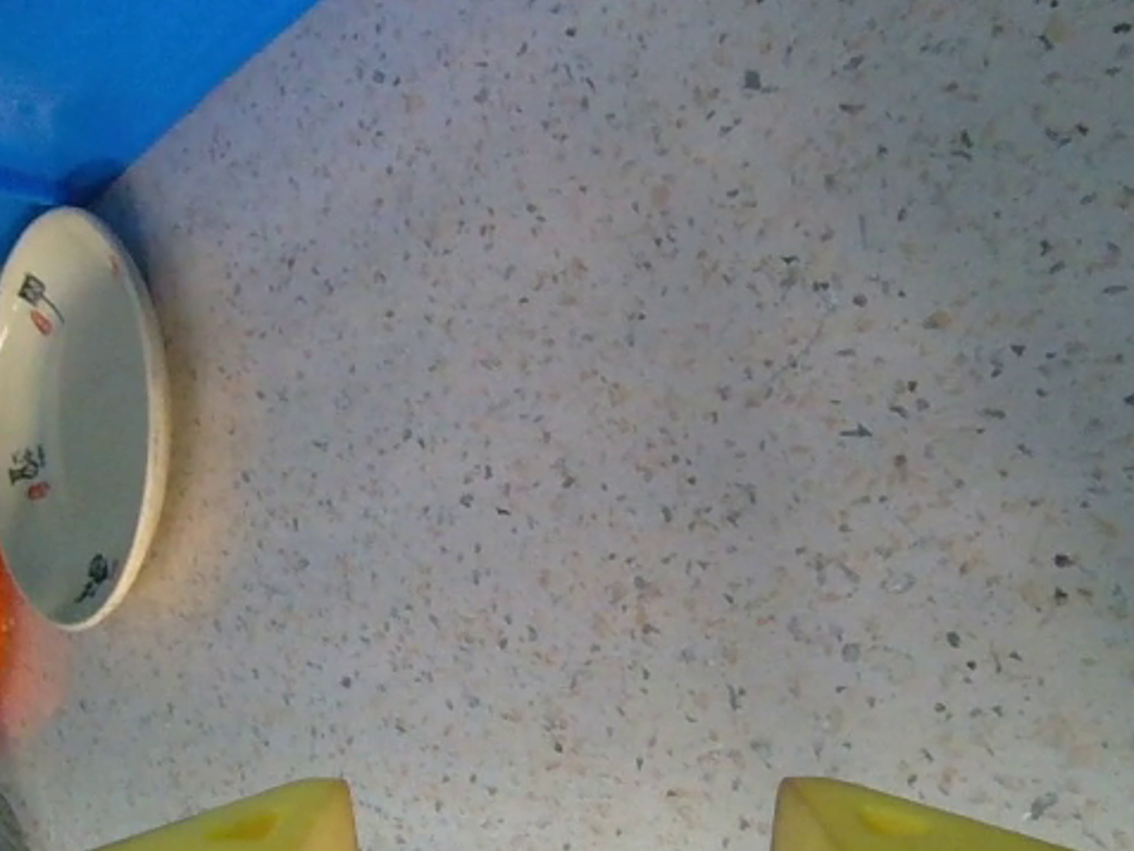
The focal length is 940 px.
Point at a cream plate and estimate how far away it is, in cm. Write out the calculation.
Position in the image: (72, 377)
Edge pixels: (73, 210), (73, 628)
Size in pixels = 628 - 210 = 418 px
True size ~ 14.8 cm
Depth = focal length * true size / size in pixels = 940 * 14.8 / 418 = 33.3 cm
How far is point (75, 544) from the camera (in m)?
0.361
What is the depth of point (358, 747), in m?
0.254
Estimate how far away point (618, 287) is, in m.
0.193
